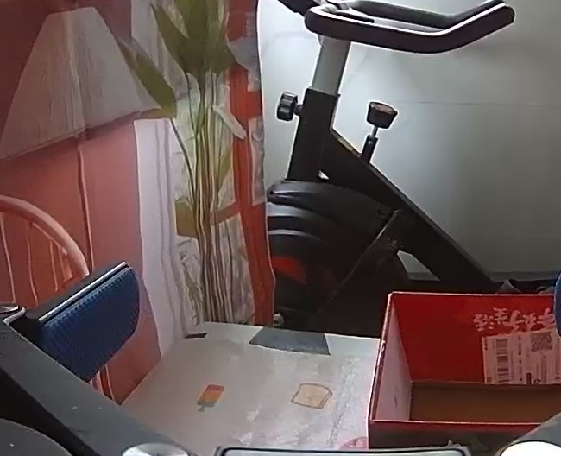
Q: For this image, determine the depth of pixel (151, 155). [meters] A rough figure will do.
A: 0.74 meters
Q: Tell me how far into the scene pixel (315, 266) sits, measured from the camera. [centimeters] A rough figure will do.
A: 124 centimeters
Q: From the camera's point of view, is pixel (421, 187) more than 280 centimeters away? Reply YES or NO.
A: NO
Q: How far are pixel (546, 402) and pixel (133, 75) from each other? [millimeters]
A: 581 millimeters
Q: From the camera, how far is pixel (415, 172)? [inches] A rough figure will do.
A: 56 inches
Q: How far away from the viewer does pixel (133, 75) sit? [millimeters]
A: 683 millimeters
